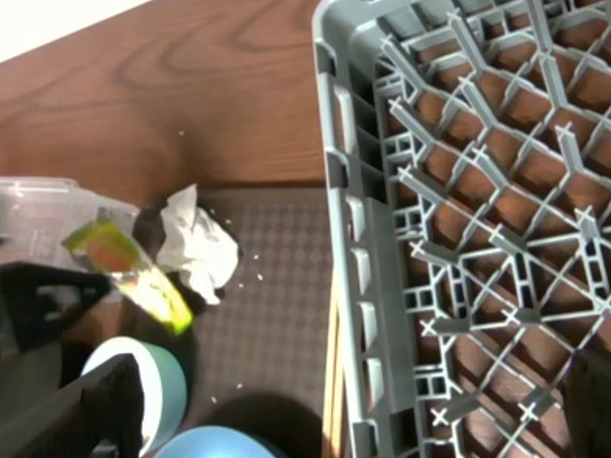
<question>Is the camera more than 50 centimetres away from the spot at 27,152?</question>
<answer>yes</answer>
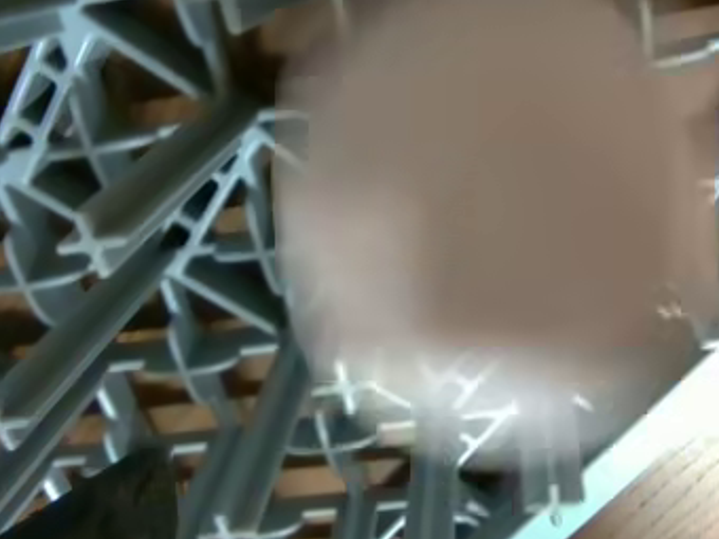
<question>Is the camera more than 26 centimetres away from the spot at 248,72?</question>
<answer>no</answer>
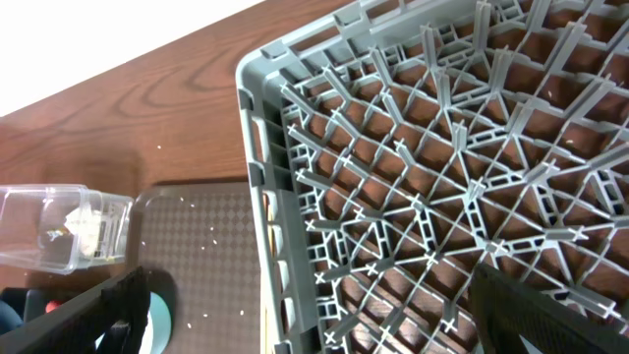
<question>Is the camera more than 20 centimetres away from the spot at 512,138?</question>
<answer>yes</answer>
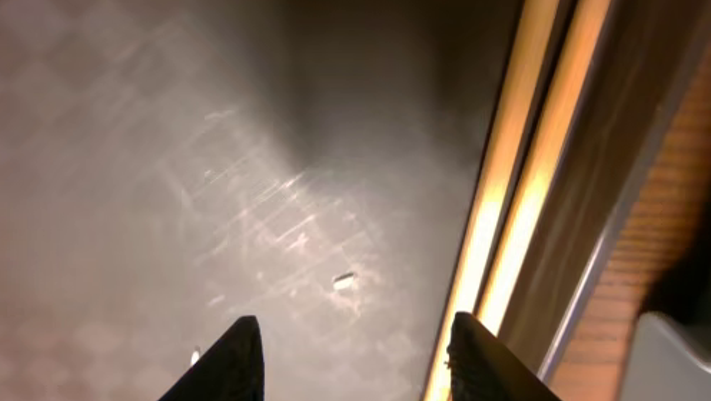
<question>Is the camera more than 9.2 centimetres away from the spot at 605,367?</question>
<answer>yes</answer>
